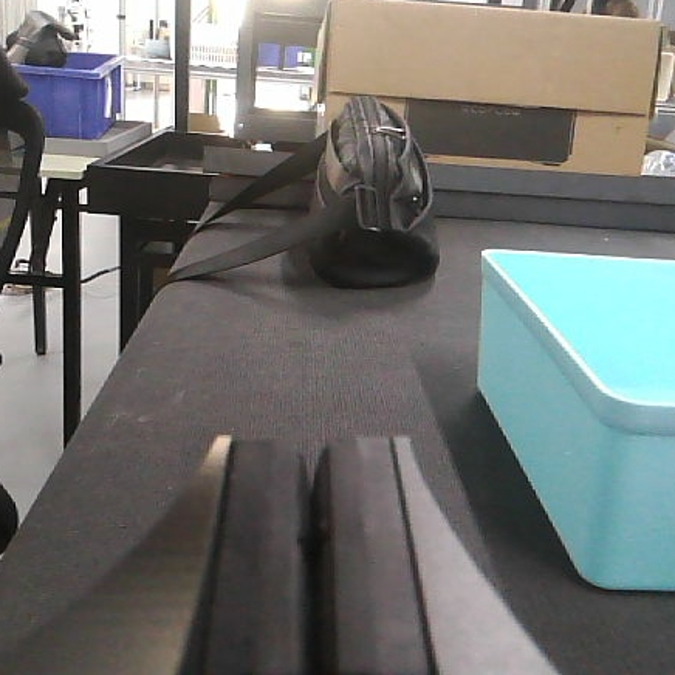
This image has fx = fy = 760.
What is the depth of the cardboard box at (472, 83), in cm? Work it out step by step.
Actual span ≈ 46.7 cm
Edge pixels: (318, 71), (653, 99)
Span in the image = √((653 − 318)² + (99 − 71)²) = 336 px
Distance from the camera = focal length × actual span ÷ span in the image = 760 × 46.7 ÷ 336 = 105.6 cm
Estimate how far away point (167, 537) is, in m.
0.087
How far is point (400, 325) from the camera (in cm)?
67.7
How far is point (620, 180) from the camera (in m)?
1.093
